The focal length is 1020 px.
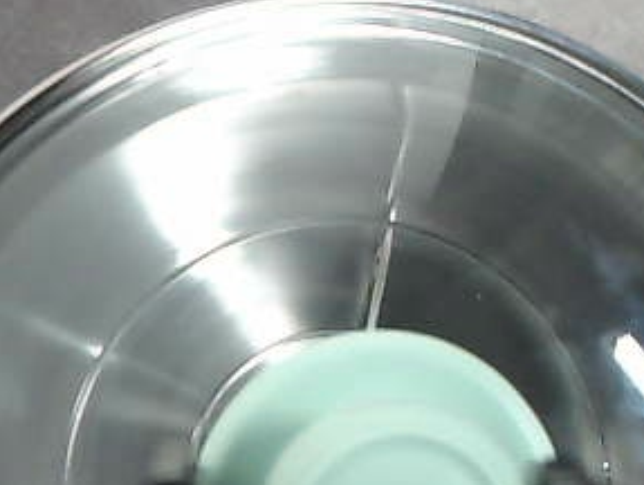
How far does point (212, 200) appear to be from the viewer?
169 mm

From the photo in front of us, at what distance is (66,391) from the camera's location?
0.167 meters

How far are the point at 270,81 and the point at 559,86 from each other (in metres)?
0.047

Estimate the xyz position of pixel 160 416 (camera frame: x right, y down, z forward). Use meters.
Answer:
(-0.027, 0.029, 0.172)

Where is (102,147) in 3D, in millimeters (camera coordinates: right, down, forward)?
(-34, -15, 161)

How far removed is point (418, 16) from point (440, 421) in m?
0.079

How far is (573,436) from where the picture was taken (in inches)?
6.67

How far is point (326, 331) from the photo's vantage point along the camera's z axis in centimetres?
17.2

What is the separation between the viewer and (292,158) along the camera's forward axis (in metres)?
0.169

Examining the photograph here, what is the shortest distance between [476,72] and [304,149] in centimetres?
3.1

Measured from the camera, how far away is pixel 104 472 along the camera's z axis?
169 millimetres

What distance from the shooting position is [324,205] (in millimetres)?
172

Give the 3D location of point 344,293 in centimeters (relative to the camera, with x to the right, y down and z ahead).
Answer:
(0.4, 0.9, 17.3)

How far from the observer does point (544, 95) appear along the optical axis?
0.163 m

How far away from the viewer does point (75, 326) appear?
0.167 m

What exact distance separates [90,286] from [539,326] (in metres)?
0.075

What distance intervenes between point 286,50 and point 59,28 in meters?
0.165

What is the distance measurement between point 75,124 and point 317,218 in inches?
1.66
